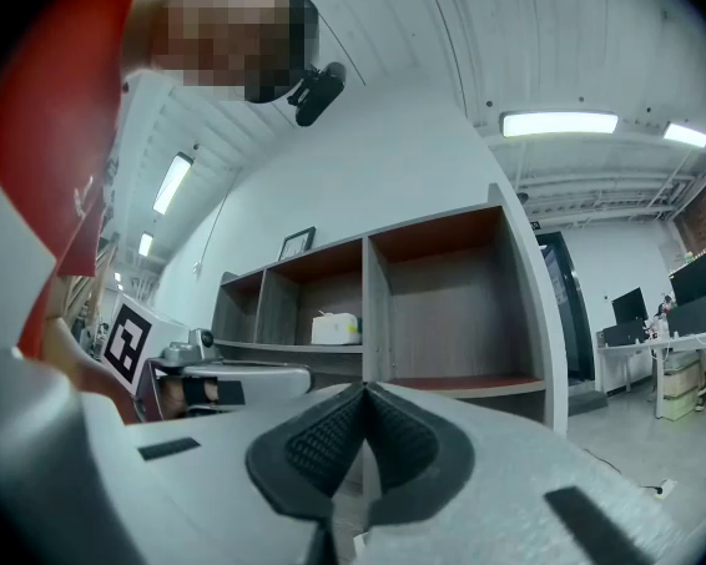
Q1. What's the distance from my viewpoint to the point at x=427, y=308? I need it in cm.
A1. 39 cm.

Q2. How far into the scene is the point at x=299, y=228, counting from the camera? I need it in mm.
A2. 737 mm.

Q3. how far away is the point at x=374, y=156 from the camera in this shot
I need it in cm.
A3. 67 cm.

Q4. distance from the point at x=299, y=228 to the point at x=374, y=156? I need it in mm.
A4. 417 mm.

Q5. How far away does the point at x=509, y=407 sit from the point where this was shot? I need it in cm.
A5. 24 cm.

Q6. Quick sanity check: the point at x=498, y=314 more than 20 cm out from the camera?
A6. Yes.

